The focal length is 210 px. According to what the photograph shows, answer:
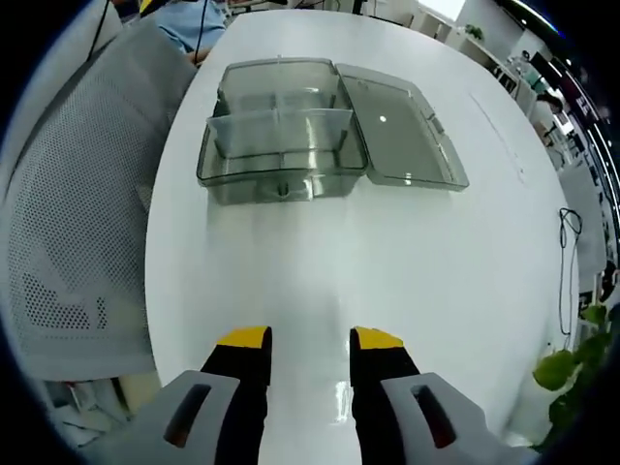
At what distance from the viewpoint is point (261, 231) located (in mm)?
156

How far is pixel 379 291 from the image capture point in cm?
15.1

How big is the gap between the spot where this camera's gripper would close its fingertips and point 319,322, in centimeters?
1.7

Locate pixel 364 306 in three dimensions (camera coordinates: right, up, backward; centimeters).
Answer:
(4.2, -5.3, -14.7)

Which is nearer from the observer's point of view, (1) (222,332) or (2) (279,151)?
(1) (222,332)

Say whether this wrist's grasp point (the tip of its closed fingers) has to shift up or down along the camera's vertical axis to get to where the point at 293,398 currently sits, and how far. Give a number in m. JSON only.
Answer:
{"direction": "down", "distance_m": 0.064}

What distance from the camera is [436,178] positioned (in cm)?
15.4

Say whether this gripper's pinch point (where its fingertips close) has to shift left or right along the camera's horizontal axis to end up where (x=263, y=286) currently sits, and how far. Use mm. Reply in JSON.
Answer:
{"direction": "left", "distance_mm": 39}

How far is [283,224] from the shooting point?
0.159m

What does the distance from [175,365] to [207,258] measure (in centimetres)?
10.1

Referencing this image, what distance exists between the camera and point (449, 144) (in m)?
0.165

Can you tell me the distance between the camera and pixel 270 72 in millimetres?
169

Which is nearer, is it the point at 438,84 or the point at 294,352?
the point at 294,352

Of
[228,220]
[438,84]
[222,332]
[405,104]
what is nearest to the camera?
[222,332]

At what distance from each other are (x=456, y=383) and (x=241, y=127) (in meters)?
0.314

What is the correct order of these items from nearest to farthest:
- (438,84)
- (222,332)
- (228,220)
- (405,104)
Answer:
(222,332) → (228,220) → (405,104) → (438,84)

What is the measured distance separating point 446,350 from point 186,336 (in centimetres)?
22.9

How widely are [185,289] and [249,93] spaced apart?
0.724 ft

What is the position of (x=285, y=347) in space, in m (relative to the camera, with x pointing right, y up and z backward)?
(-0.019, -0.081, -0.135)

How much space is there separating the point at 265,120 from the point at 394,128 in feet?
0.397

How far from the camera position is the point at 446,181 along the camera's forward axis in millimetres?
153

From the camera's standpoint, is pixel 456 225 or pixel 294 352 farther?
pixel 456 225

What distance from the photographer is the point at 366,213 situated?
167 mm

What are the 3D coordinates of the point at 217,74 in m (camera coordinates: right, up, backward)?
(-0.141, 0.247, -0.212)

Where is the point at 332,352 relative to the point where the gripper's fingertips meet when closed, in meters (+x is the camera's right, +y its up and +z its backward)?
(0.013, -0.025, -0.011)

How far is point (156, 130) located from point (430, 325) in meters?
0.377

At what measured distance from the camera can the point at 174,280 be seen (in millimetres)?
139
